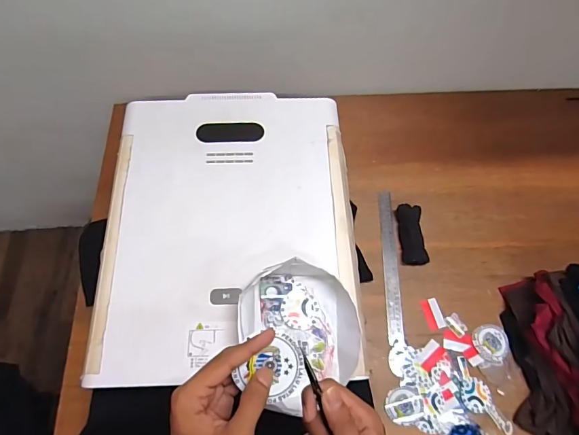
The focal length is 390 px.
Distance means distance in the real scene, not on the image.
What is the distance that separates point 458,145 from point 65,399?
95.0 centimetres

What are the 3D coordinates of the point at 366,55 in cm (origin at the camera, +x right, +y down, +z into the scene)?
(22.3, -47.4, 114.3)

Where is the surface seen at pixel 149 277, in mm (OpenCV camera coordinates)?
(-216, 92, 584)

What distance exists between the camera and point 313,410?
0.353m

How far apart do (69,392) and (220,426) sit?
18.71 inches

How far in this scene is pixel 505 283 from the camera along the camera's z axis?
0.781 meters

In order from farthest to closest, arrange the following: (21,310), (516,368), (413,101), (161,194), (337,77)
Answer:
(21,310) → (337,77) → (413,101) → (516,368) → (161,194)

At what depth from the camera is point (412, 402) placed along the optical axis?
678mm

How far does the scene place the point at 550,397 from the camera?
665 mm

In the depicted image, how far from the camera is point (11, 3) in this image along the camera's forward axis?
1440 mm

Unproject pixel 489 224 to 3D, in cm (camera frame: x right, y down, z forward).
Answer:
(42.6, 1.5, 84.8)

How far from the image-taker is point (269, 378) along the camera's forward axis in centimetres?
34.2

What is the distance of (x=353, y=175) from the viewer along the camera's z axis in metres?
0.880

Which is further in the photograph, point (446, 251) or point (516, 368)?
point (446, 251)

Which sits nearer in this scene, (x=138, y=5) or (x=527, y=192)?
(x=527, y=192)

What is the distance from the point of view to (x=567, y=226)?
33.11 inches

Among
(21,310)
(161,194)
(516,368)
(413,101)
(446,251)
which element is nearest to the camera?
(161,194)

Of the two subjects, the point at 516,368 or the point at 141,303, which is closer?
the point at 141,303

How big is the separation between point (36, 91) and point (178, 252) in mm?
1472

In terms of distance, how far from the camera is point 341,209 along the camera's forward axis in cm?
65.2

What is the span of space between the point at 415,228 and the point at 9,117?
1.645 metres

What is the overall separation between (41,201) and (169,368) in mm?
1530

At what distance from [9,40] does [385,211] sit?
161.3 centimetres
